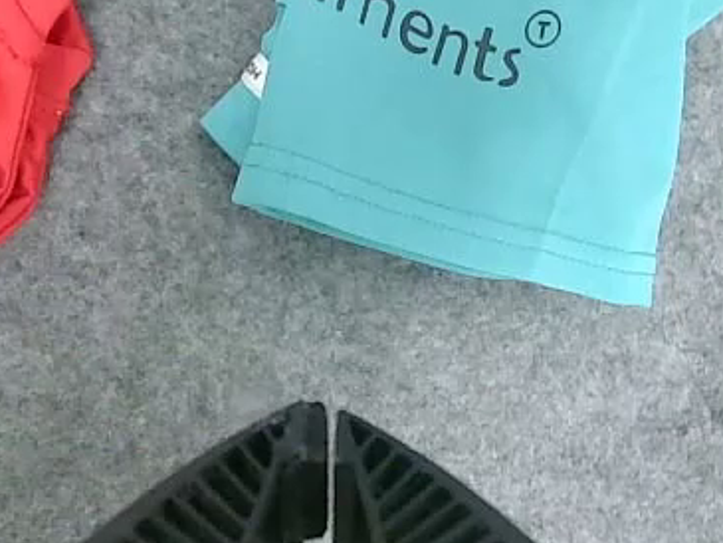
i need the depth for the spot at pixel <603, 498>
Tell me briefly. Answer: 12.8 inches or so.
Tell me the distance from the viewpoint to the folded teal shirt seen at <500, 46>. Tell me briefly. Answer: It's roughly 11.3 inches from the lens.
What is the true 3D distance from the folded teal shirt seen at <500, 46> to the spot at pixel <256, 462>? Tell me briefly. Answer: I'd say 7.9 inches.
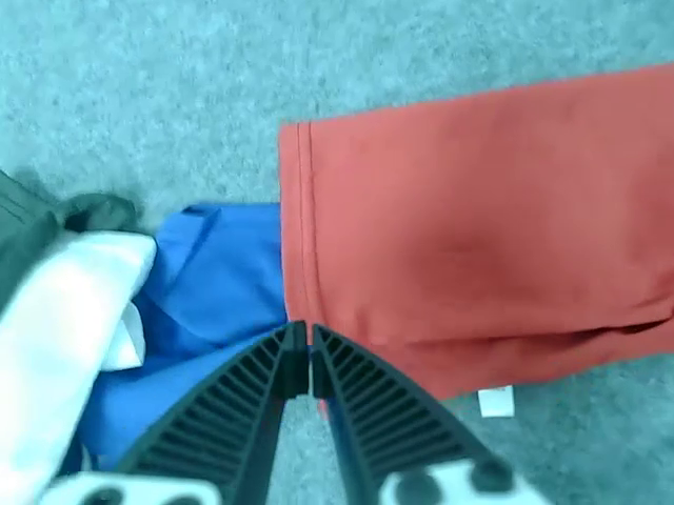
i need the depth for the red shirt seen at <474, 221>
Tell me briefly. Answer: 9.5 inches or so.
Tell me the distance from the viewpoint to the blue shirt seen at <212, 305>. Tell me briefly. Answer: It's roughly 10.1 inches from the lens.
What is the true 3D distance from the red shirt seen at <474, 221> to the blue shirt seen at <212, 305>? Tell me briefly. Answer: I'd say 5.7 inches.
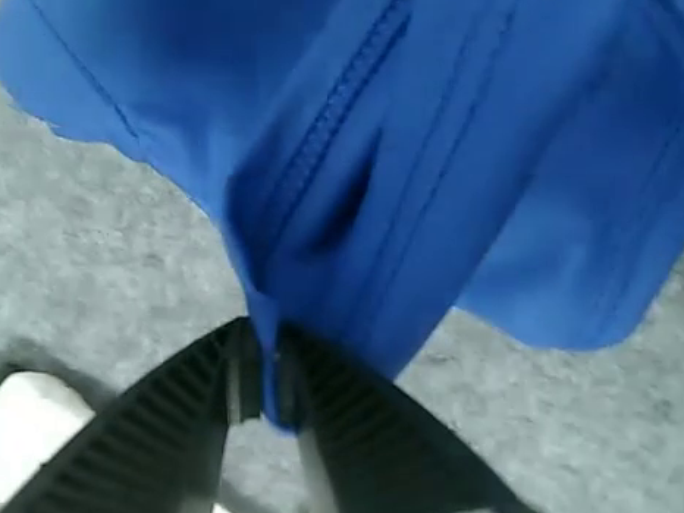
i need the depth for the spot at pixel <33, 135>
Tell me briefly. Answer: 8.3 inches or so.
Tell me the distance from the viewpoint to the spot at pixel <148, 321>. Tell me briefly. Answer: It's roughly 9.0 inches from the lens.
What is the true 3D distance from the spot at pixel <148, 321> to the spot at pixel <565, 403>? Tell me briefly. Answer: I'd say 5.5 inches.
